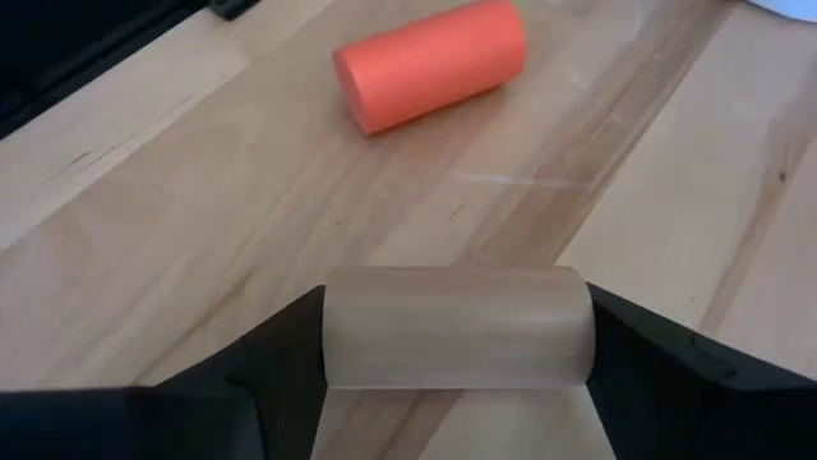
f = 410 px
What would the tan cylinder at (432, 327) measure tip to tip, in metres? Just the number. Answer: 0.060
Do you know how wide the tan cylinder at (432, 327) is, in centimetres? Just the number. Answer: 2.7
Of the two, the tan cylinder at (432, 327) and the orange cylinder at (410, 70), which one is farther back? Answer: orange cylinder
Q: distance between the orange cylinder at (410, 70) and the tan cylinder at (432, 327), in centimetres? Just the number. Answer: 8.1
